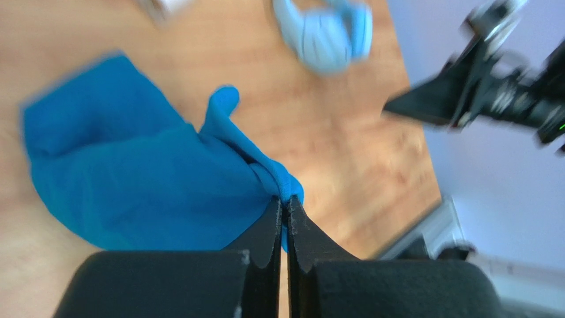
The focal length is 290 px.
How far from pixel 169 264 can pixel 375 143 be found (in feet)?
2.19

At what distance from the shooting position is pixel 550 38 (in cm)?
60.6

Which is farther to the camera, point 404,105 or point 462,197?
point 462,197

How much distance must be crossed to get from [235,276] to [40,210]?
1.230 ft

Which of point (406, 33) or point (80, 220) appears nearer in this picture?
point (80, 220)

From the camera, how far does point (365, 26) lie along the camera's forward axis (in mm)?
539

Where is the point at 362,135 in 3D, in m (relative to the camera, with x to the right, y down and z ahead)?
(0.169, -0.059, 0.636)

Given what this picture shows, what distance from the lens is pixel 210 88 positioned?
43.6 cm

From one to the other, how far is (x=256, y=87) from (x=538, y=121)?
1.268ft

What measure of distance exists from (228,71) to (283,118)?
123 millimetres

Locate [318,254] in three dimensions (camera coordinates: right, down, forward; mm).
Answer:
(9, 24, 76)

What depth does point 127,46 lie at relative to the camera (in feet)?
1.22

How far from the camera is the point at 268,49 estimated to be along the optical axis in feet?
1.68

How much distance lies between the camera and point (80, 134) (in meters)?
0.31

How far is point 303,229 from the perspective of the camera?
96 mm

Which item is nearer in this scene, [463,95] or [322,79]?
[463,95]

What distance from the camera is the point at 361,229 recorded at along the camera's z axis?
0.59 metres
